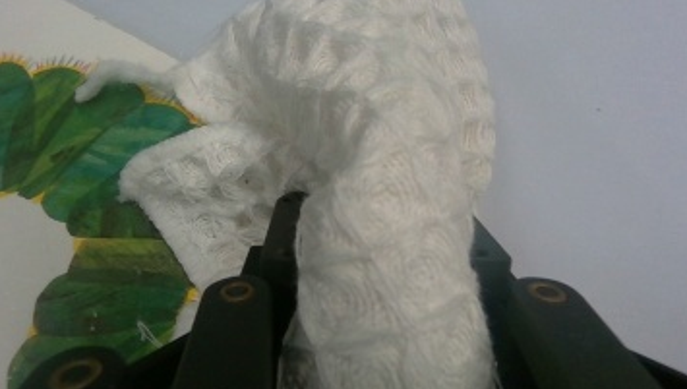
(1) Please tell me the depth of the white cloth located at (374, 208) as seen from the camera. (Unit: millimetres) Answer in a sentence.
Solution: The scene depth at the white cloth located at (374, 208) is 67 mm.
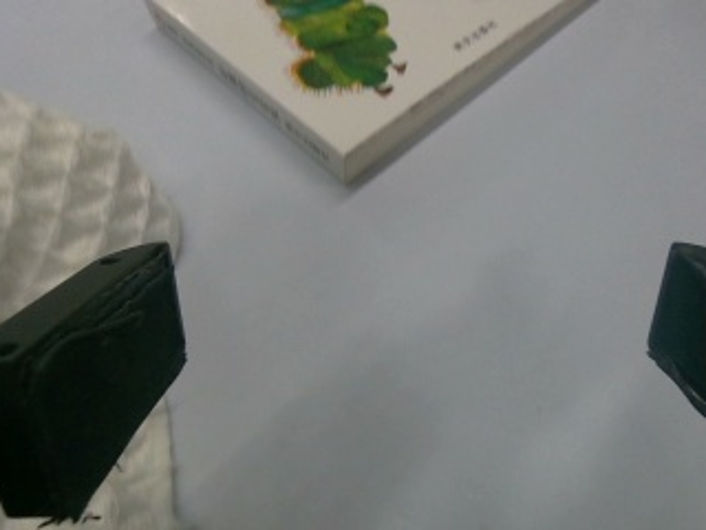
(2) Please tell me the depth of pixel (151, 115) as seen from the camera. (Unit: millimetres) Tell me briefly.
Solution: The scene depth at pixel (151, 115) is 197 mm.
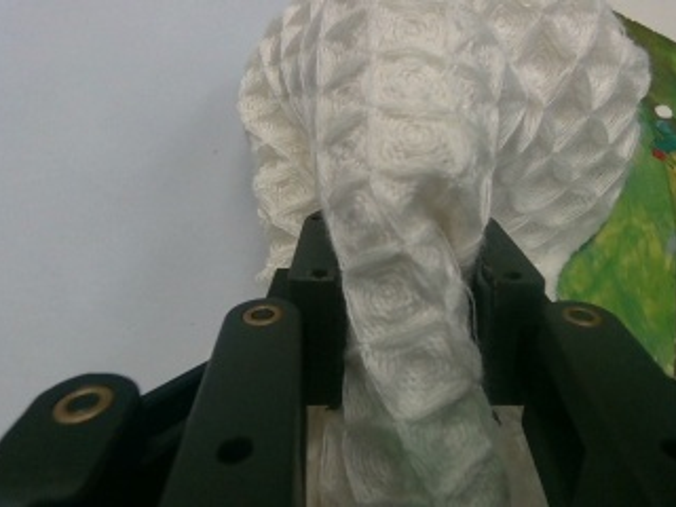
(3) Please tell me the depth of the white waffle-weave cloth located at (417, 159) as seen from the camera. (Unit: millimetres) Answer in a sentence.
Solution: The scene depth at the white waffle-weave cloth located at (417, 159) is 74 mm.
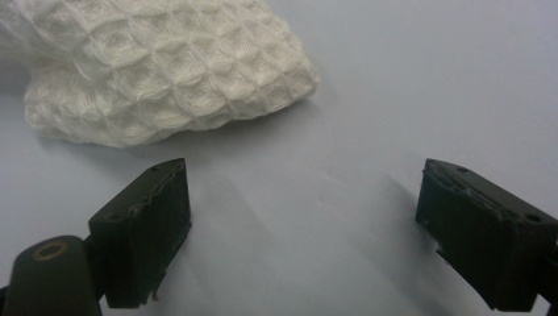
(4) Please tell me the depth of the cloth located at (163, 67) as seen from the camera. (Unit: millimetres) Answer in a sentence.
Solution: The scene depth at the cloth located at (163, 67) is 87 mm.
